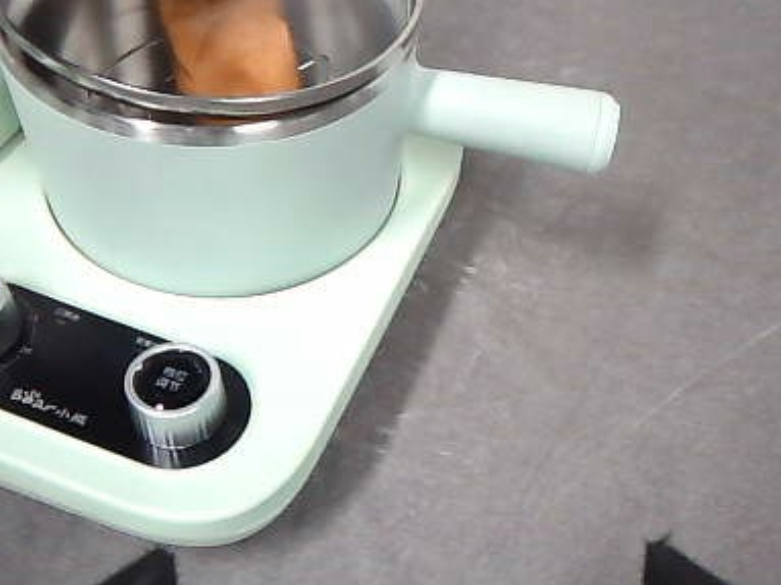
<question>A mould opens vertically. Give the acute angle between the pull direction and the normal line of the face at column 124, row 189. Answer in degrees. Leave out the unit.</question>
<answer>88</answer>
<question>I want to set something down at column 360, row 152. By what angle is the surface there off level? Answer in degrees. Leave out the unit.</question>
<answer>87</answer>
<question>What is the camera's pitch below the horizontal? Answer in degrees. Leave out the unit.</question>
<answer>50</answer>
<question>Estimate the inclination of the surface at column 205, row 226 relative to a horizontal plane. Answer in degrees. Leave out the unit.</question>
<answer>89</answer>
